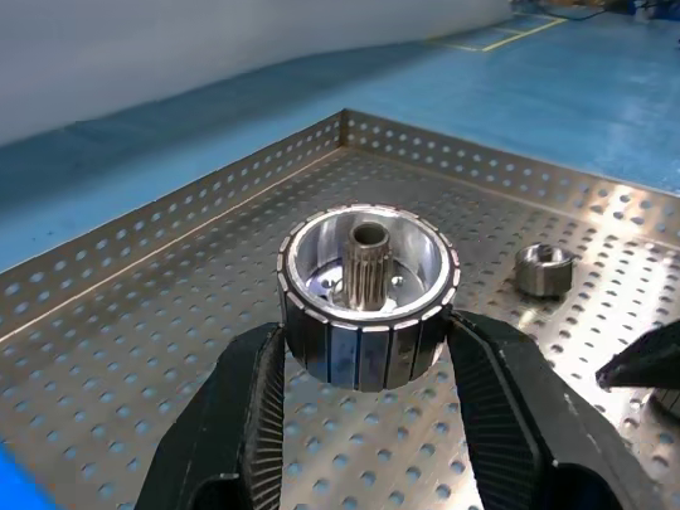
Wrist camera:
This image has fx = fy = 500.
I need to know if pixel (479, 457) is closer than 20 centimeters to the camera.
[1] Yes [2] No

[1]

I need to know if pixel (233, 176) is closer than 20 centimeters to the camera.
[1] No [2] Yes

[1]

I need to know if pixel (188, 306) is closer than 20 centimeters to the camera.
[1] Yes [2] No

[2]

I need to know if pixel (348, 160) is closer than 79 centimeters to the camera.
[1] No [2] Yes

[2]

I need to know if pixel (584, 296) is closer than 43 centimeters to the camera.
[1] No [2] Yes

[2]

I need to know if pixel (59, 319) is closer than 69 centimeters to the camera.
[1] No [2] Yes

[2]

